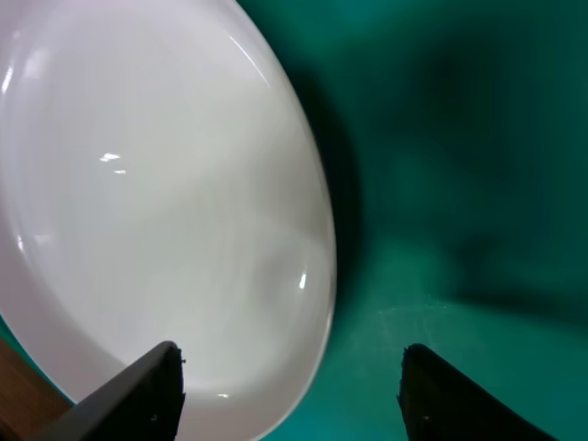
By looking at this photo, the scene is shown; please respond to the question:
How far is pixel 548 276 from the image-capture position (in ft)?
0.341

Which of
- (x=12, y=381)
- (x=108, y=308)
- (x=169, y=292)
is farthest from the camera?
(x=12, y=381)

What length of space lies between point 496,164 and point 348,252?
0.049 m

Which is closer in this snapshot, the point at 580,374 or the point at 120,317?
the point at 580,374

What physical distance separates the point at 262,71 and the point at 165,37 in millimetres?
38

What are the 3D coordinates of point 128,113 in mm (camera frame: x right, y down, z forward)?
(-61, -39, 144)

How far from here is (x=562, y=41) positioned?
3.56 inches

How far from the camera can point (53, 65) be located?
0.505 feet

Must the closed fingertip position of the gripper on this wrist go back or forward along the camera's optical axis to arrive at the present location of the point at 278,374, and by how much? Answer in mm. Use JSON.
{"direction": "forward", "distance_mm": 45}

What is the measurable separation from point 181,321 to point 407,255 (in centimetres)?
9.6

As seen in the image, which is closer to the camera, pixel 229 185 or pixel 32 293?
pixel 229 185

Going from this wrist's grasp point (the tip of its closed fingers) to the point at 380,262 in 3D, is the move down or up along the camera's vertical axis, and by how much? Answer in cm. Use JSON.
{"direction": "up", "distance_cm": 2.1}

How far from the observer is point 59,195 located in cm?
17.5

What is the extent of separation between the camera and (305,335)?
131 millimetres

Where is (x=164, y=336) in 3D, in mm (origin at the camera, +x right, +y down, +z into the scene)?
(-55, 50, 170)

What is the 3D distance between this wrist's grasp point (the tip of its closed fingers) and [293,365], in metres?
0.043

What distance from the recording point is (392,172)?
0.376ft

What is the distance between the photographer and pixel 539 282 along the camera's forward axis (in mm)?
105

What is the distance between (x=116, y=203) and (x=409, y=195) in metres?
0.116

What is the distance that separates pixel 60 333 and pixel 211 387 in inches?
3.42

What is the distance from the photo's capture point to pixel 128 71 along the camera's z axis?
0.138m

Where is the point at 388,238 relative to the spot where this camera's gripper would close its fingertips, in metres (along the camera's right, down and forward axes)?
(0.030, -0.029, 0.025)

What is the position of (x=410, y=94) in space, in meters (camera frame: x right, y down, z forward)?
(0.032, -0.034, 0.107)

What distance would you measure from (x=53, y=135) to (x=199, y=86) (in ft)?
0.265

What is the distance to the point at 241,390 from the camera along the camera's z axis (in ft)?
0.503

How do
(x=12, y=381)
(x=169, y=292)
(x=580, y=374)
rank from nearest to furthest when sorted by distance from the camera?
1. (x=580, y=374)
2. (x=169, y=292)
3. (x=12, y=381)
